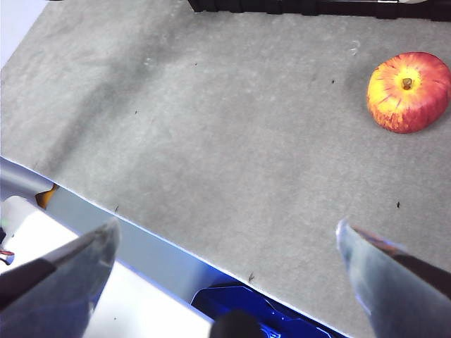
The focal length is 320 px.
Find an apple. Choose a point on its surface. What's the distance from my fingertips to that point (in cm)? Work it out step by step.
Where the fingertips would meet: at (230, 229), depth ≈ 13.4 cm
Apple: at (408, 92), depth ≈ 28.2 cm
Ahead = object depth - fingertip depth = 28.2 - 13.4 = 14.8 cm
Right of the fingertips ≈ 15.7 cm
Down from the fingertips ≈ -9.3 cm
Straight-line distance = √(ahead² + right² + down²) = √(14.8² + 15.7² + (-9.3)²) = 23.5 cm
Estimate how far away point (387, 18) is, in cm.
39.0
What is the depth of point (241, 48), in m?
0.471
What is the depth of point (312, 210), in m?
0.338
